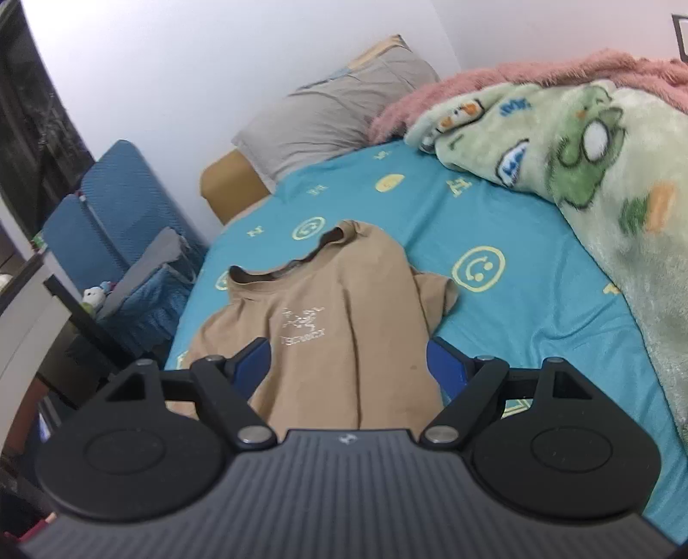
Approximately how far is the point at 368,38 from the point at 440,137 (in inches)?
26.84

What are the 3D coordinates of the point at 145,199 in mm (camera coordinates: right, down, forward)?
(-851, -284, 1111)

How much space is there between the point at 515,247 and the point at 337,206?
1.334 feet

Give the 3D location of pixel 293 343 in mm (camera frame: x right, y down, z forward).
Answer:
(-69, 90, 372)

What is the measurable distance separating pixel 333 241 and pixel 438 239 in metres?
0.157

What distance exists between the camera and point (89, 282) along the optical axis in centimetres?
117.3

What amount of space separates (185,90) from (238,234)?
0.659 meters

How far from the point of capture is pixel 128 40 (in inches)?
30.34

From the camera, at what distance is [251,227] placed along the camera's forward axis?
0.837 m

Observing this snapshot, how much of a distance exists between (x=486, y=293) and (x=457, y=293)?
0.036 metres

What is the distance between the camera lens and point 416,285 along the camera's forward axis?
1.187ft

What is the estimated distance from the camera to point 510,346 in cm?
28.3

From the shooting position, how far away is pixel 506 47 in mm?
699

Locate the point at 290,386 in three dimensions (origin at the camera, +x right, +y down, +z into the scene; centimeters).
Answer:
(-6.6, 12.9, 32.8)

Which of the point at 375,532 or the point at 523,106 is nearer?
the point at 375,532

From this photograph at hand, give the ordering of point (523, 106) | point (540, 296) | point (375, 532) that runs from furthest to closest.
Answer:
point (523, 106)
point (540, 296)
point (375, 532)

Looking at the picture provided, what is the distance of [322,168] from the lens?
2.789 ft

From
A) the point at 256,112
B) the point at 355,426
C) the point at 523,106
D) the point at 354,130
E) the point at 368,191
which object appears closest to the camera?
the point at 355,426

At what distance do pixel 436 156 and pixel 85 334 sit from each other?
1028 millimetres

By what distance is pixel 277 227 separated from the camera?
2.435ft

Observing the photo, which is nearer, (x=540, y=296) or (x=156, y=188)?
(x=540, y=296)

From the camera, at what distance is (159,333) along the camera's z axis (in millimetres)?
1002

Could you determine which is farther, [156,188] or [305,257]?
[156,188]
